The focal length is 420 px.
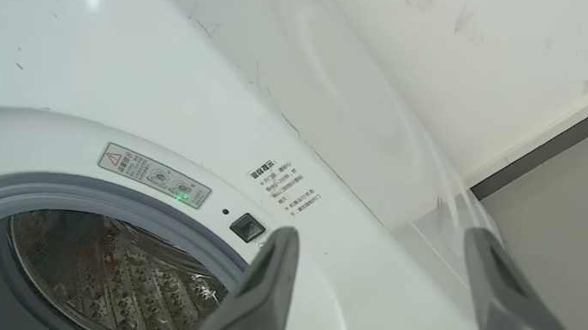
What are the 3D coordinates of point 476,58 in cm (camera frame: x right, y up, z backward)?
(36.6, 21.9, -83.4)

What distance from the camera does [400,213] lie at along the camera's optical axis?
38.1 cm

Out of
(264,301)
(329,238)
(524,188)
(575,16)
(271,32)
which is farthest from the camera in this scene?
(524,188)

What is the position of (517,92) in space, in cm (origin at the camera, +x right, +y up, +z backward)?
(46.5, 15.7, -84.2)

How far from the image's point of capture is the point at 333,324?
409mm

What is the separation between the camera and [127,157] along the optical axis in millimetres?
358

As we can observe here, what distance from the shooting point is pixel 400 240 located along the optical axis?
0.340 metres

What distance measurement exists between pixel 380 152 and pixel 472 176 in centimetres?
58.8

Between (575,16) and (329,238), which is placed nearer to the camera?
(329,238)

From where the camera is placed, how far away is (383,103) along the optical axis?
62.3 centimetres

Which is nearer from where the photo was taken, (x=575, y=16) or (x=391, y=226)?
(x=391, y=226)

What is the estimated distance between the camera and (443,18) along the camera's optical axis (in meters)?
0.818

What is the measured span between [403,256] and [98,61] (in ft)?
0.838

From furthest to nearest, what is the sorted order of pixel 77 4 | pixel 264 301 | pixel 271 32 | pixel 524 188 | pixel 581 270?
1. pixel 524 188
2. pixel 581 270
3. pixel 271 32
4. pixel 77 4
5. pixel 264 301

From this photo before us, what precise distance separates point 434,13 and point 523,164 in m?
0.391

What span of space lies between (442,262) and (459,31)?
0.583 m

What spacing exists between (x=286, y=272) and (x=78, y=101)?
0.270 meters

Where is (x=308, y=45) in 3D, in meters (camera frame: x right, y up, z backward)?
(0.017, 0.122, -0.458)

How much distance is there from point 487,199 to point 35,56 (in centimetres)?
90.3

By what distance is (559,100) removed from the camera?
2.710 ft

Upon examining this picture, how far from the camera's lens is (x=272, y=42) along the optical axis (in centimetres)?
37.4

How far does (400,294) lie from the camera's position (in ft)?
1.160

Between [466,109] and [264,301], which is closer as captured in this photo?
[264,301]
